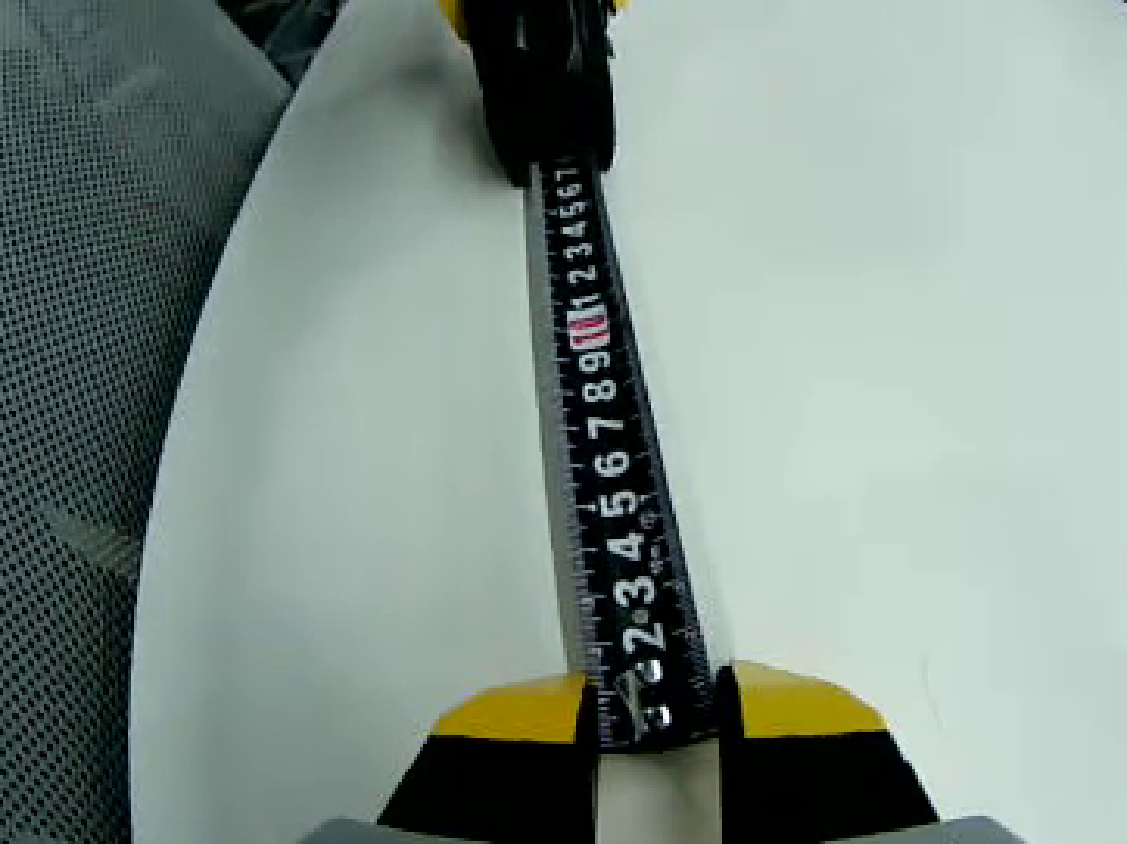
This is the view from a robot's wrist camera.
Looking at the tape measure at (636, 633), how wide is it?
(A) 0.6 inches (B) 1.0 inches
B

